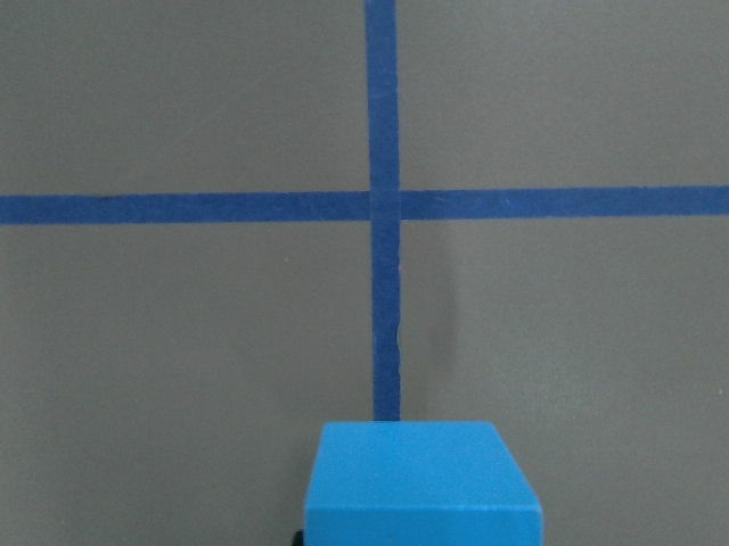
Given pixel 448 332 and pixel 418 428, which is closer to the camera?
pixel 418 428

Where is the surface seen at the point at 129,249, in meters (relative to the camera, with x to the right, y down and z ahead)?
(-0.082, -0.007, 0.182)

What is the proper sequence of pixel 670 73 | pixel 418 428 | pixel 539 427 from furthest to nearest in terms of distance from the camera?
pixel 539 427
pixel 670 73
pixel 418 428

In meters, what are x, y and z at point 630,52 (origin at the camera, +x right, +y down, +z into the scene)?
(0.087, -0.071, 0.171)

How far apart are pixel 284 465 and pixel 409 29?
0.523ft

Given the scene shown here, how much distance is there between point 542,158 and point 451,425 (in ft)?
0.31

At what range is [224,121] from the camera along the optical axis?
17.5 centimetres

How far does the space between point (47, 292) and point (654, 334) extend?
215mm

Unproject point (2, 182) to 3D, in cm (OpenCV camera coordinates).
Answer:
(-12.4, -3.0, 17.9)

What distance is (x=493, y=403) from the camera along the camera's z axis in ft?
0.63

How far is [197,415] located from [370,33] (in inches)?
5.76

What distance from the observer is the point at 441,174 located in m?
0.18

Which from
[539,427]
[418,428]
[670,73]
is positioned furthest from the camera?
[539,427]

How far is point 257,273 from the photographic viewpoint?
184 mm

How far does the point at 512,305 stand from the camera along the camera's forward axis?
18.5cm

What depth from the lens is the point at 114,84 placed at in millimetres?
173

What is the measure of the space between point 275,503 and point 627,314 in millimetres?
146

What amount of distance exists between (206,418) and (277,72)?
0.12 m

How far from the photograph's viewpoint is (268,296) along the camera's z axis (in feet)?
0.61

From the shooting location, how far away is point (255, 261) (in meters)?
0.18

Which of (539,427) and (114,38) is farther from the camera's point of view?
(539,427)

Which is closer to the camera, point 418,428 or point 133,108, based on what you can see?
point 418,428

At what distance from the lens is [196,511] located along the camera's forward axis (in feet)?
0.65
